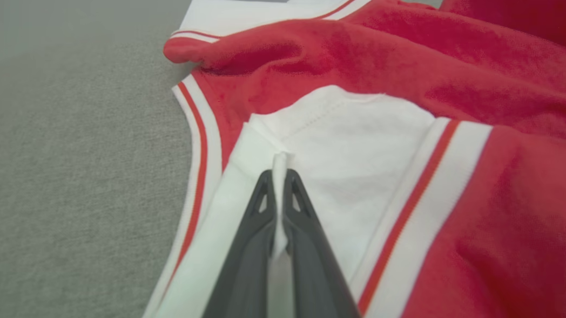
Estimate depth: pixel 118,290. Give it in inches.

Around 3.9 inches.

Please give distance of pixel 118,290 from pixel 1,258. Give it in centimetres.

roughly 6.5 centimetres

